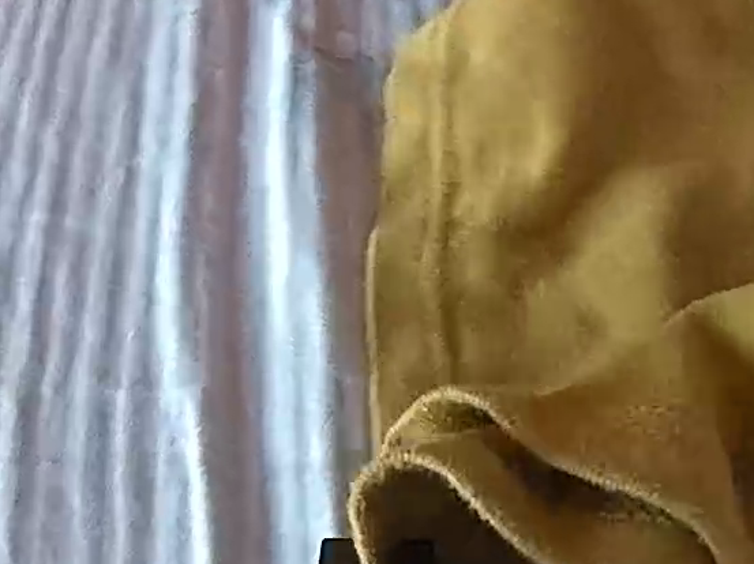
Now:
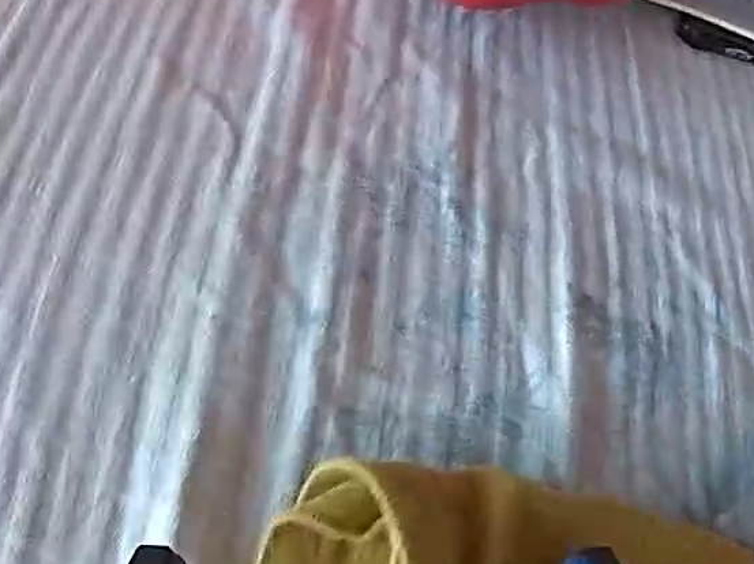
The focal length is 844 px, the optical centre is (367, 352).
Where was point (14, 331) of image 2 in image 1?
[21, 70]
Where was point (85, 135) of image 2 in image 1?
out of view
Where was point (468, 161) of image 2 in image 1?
out of view
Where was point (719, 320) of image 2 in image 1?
out of view
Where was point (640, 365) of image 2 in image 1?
out of view
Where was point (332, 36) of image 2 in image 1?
out of view
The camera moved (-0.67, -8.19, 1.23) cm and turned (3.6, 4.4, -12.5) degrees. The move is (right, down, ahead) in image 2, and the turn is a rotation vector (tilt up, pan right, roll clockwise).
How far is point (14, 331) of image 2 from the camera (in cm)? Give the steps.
Match in image 1: (21, 70)
Lens distortion: too large to triangulate
Depth by eye ≈ 19.8 cm
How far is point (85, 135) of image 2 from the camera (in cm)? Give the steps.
Match in image 1: out of view, so can't triangulate
Depth by eye ≈ 22.9 cm
